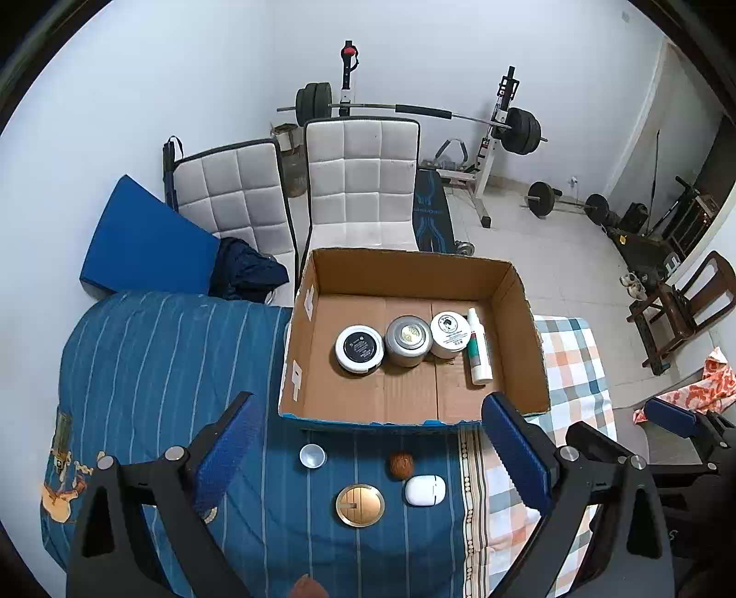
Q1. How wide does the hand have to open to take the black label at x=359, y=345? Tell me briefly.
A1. 47 mm wide.

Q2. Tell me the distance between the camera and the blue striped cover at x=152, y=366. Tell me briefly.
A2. 374 mm from the camera.

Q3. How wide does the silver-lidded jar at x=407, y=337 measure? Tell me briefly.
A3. Somewhere near 67 mm.

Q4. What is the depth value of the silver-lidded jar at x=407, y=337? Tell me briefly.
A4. Depth: 395 mm.

